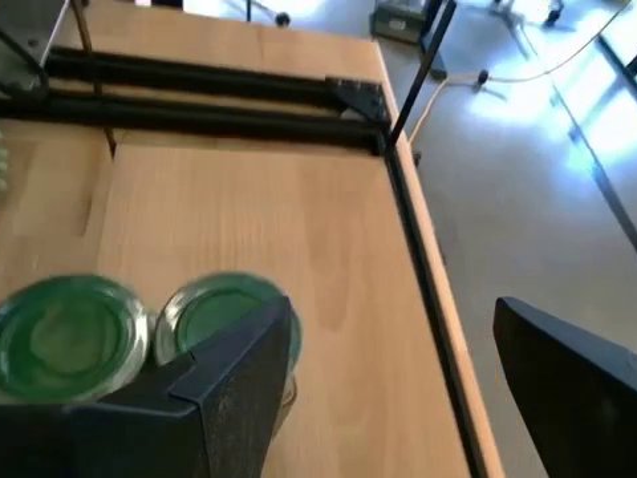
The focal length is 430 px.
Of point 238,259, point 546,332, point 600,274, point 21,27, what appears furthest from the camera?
point 600,274

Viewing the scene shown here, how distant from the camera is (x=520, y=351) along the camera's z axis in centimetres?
8.7

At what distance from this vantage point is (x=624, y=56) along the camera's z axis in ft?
7.76

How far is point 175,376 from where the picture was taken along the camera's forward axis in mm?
67

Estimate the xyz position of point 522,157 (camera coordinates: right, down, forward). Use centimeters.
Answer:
(85.5, -34.1, 172.8)

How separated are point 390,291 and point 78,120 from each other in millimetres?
283

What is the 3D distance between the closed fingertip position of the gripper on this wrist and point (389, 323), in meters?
0.16

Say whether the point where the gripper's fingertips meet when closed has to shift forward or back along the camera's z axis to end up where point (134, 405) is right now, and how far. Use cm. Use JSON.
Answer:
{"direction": "back", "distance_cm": 4.9}

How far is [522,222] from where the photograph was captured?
5.006 feet

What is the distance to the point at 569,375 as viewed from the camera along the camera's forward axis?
0.07 meters

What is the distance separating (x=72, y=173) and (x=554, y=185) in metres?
1.77

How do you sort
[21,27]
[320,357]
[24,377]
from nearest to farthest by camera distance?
[24,377] < [320,357] < [21,27]

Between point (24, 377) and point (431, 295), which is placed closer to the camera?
point (24, 377)

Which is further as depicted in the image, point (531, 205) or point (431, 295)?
point (531, 205)

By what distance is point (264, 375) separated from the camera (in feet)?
0.28

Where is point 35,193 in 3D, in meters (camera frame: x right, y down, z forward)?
(-0.199, -0.032, 0.320)

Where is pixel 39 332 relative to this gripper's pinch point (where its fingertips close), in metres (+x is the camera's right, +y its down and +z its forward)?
(-0.096, 0.007, 0.016)

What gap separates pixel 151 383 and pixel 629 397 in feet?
0.23

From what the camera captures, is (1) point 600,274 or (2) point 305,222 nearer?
(2) point 305,222

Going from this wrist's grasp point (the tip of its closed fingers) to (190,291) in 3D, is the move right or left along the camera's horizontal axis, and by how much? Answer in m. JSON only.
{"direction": "left", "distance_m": 0.059}

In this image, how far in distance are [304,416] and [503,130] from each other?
1869mm

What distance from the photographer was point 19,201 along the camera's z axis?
0.31 m

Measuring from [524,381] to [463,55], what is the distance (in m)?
2.32

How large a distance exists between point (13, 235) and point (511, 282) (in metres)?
1.37

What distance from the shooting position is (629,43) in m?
2.48

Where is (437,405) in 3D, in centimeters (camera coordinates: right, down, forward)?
(6.8, 9.5, 23.9)

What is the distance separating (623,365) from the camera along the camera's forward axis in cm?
6.4
